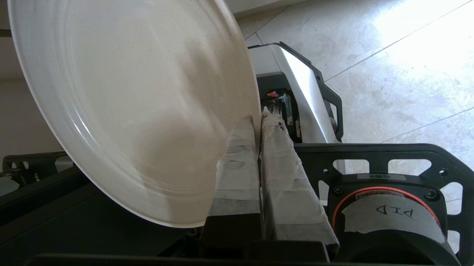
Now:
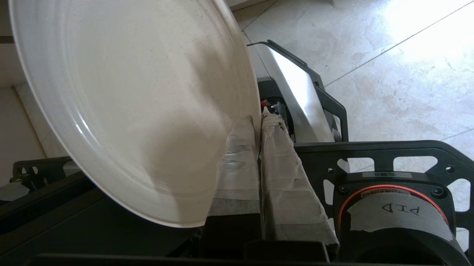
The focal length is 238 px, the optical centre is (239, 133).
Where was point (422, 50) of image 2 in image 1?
[403, 54]
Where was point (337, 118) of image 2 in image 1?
[334, 107]
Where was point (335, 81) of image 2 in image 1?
[333, 77]
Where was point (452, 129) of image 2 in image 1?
[426, 119]
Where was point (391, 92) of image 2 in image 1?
[378, 88]
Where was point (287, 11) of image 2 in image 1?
[295, 18]
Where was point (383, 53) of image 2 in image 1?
[373, 55]
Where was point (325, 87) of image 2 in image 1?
[325, 81]
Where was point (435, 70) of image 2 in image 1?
[413, 70]
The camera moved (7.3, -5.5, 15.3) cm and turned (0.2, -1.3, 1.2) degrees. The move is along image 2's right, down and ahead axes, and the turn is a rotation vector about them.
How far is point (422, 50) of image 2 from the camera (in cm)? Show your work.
Match in image 1: (403, 54)
Lens distortion: small
With the camera's turn undone = (403, 54) rotated by (-0.2, 1.3, -1.2) degrees = (409, 50)
Parallax in x = 409 - 422 = -13 px
Pixels from centre = 409 - 239 = 170 px
Depth = (focal length * move right - pixels from centre * move ahead) / parallax = (238 * 7.3 - 170 * 15.3) / (-13) = (1737.4 - 2601) / (-13) = -863.6 / (-13) = 66.4 cm
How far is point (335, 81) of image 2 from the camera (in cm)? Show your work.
Match in image 1: (333, 77)
Lens distortion: small
With the camera's turn undone = (333, 77) rotated by (-0.2, 1.3, -1.2) degrees = (338, 75)
Parallax in y = 75 - 81 = -6 px, too small to triangulate
Depth by eye ~ 79.2 cm
